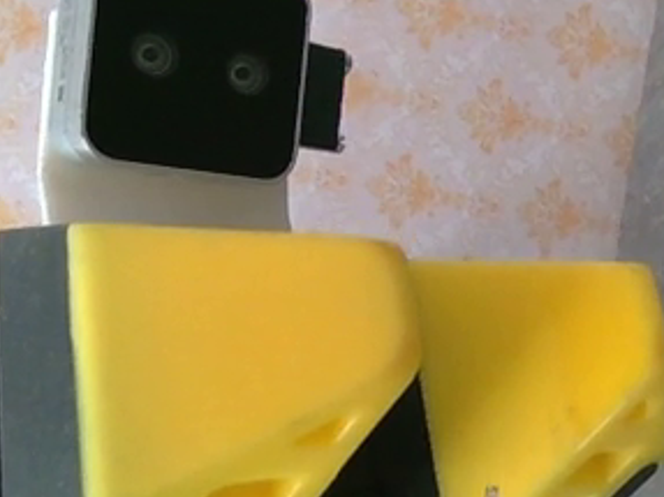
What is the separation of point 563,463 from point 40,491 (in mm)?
67

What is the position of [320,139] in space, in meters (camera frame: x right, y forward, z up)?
(-0.002, 0.194, 0.023)

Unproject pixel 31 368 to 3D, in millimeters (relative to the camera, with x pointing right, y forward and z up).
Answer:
(-34, 112, -14)

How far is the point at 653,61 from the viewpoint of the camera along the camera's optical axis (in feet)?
2.039

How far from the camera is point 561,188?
72.2 cm

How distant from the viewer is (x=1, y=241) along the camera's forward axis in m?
0.127

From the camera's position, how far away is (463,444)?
5.72 inches

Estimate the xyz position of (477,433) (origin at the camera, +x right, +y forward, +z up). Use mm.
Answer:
(23, 142, -30)

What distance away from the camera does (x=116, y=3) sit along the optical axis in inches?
6.70

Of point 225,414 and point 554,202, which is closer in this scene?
point 225,414

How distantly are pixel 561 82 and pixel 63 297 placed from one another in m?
0.662

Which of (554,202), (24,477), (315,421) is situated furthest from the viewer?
(554,202)

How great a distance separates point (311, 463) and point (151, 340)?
0.068 ft

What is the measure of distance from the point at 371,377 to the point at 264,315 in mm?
13

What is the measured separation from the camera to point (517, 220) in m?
0.724

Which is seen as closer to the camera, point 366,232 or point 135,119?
point 135,119

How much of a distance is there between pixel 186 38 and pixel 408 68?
55.6 centimetres

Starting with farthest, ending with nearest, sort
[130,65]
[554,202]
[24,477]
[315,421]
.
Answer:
1. [554,202]
2. [130,65]
3. [24,477]
4. [315,421]

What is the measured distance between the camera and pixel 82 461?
0.315 ft

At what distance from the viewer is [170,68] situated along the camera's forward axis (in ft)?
0.573

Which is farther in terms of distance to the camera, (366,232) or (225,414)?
(366,232)

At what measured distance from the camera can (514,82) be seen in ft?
2.348

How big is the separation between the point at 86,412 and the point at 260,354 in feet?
0.061
